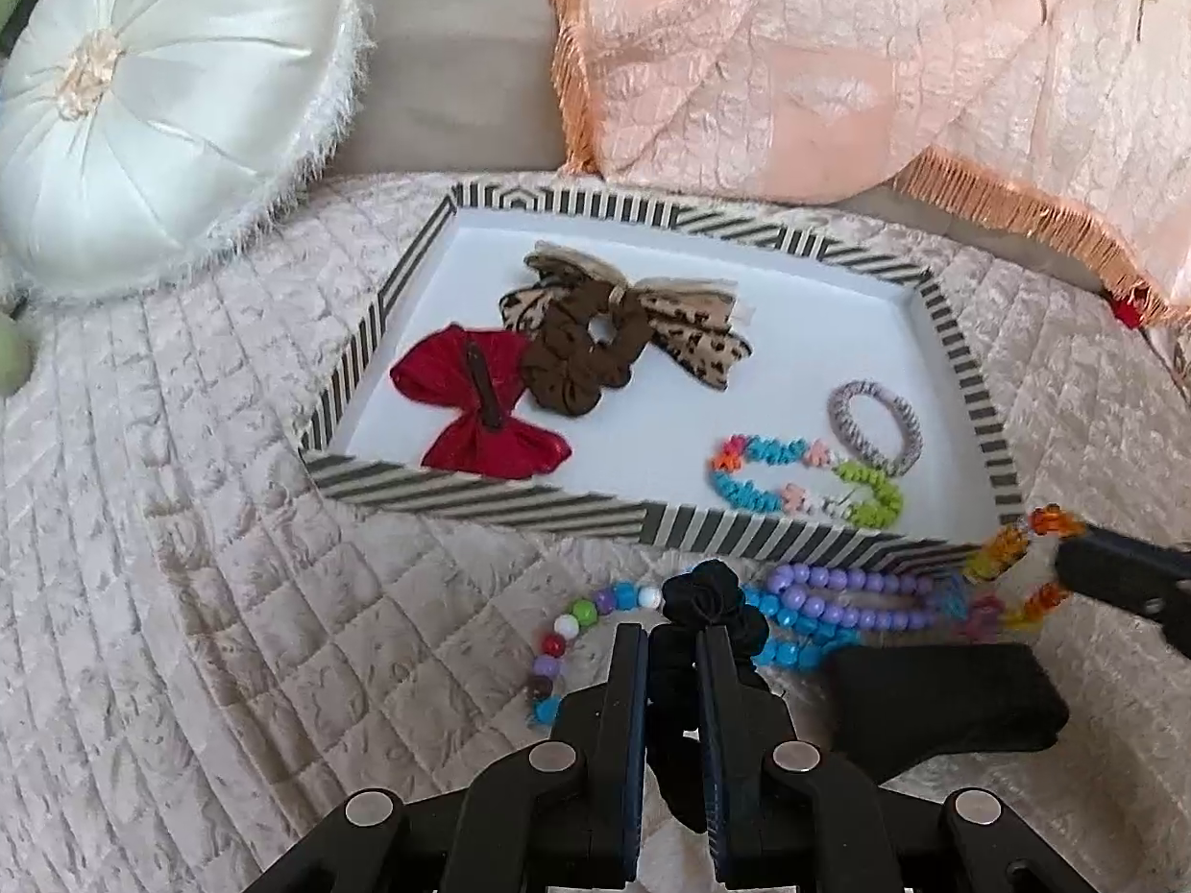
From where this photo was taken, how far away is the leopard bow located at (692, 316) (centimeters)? It's roughly 29.4 centimeters from the lens.
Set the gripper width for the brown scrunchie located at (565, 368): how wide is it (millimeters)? Maybe 49 millimeters.
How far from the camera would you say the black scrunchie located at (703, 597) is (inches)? Looks like 5.7 inches.
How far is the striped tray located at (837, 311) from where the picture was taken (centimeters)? Roughly 36.7 centimeters.
